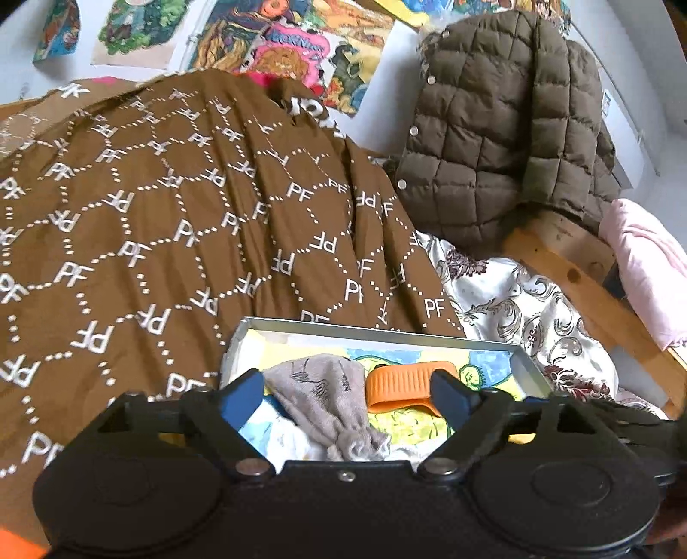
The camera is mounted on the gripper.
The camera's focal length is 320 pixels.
Depth-wise, pixel (x=236, y=105) or the tray near (x=377, y=335): which comes first?
The tray near (x=377, y=335)
Pixel (x=299, y=58) and pixel (x=337, y=353): which is further from the camera?
Pixel (x=299, y=58)
Need depth of pixel (x=203, y=229) from the camera. No need to be exact.
13 inches
